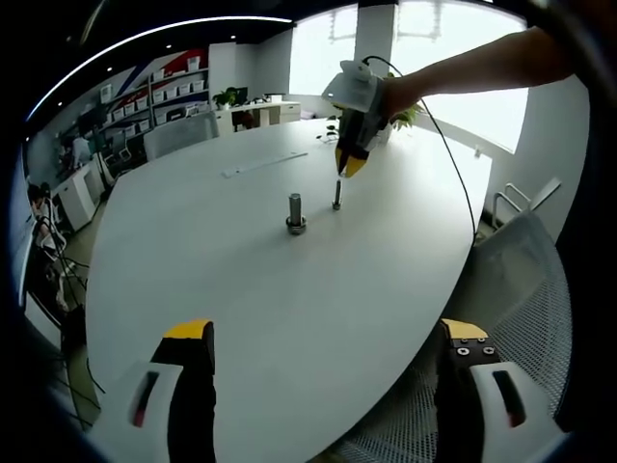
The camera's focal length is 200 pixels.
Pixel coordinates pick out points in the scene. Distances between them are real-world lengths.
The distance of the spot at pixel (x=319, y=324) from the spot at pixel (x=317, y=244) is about 13.7cm.
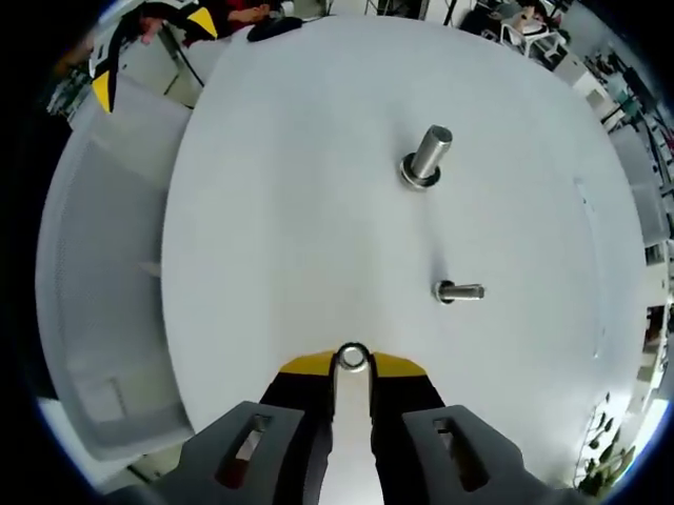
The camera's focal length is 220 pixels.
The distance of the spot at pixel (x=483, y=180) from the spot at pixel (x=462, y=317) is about 13.8cm.
